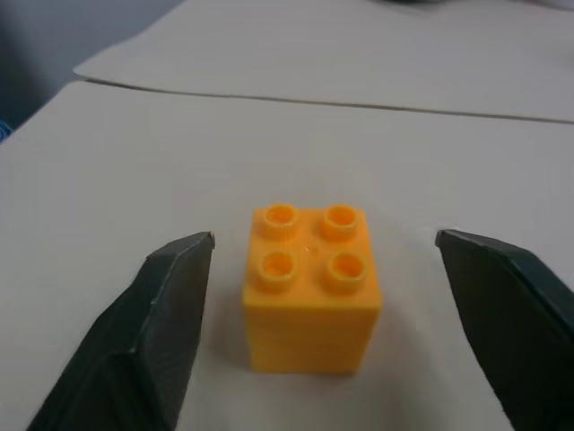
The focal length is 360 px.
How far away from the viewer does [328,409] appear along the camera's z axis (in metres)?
0.093

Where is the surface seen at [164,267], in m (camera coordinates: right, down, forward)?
(-0.024, 0.010, 0.071)

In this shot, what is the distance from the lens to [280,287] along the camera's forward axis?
81mm

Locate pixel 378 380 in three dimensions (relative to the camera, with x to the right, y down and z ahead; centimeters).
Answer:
(2.5, 4.5, 9.7)

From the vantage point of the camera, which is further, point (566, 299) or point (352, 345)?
point (352, 345)

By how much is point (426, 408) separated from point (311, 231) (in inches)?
2.16

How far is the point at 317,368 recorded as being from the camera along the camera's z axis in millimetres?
98

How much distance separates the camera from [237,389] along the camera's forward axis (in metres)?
0.096

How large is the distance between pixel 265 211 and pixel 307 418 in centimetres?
5.5

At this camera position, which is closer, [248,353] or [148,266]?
[148,266]

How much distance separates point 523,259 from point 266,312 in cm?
5.4

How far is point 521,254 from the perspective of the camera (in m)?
0.072

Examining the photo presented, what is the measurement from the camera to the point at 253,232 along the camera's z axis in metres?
0.096

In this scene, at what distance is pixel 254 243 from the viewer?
3.63 inches

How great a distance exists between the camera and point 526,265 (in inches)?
2.69

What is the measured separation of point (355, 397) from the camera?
0.094m

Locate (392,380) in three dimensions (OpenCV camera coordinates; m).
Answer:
(0.029, 0.045, 0.097)

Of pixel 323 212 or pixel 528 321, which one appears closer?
pixel 528 321

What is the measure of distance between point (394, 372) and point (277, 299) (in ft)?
0.146
